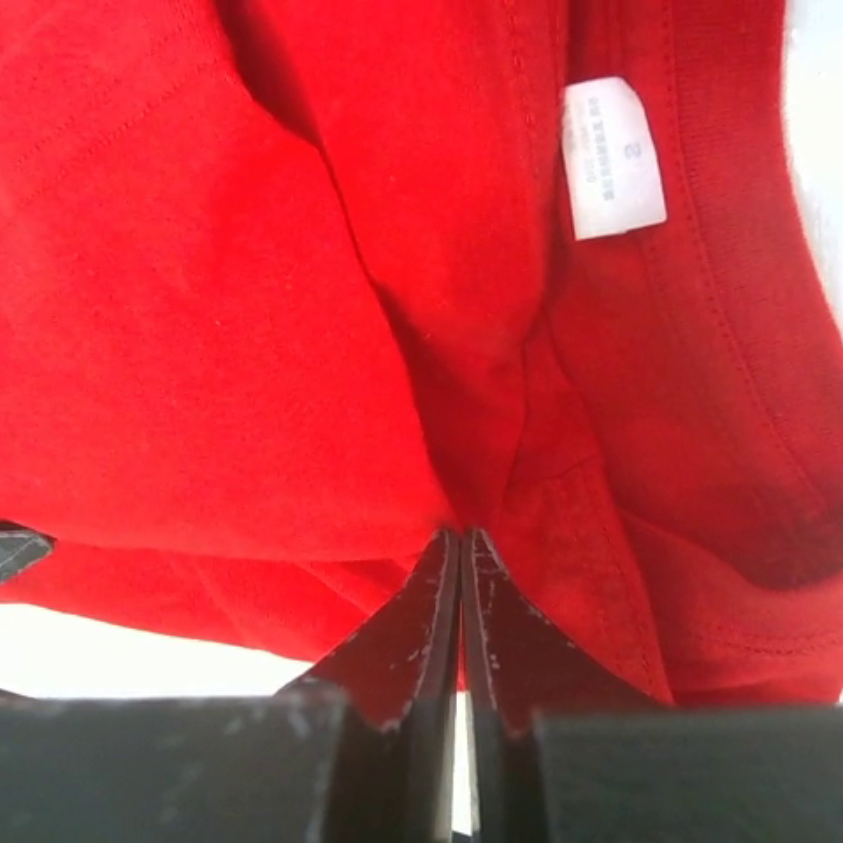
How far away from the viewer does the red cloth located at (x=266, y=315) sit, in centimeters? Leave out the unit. 15.9
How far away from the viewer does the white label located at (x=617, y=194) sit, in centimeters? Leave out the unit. 11.8
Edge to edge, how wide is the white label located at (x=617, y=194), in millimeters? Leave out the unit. 15
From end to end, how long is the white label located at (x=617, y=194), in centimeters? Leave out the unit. 2.5
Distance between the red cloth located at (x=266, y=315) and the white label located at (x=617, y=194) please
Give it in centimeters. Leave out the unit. 8.5
